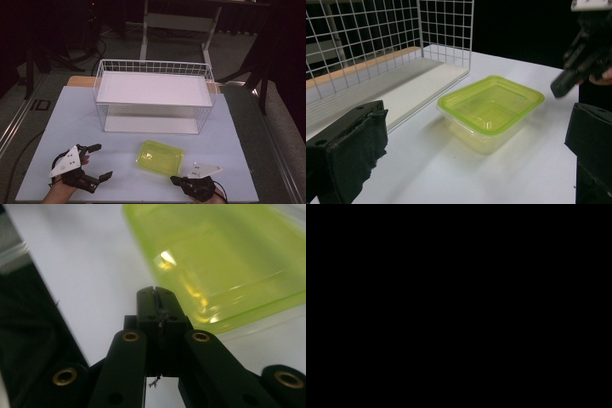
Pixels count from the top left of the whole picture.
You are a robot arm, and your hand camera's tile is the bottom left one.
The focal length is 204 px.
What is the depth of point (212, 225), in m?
0.226
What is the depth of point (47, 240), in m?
0.250
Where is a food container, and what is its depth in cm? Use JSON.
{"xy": [235, 249], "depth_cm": 20.4}
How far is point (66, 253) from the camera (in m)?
0.233
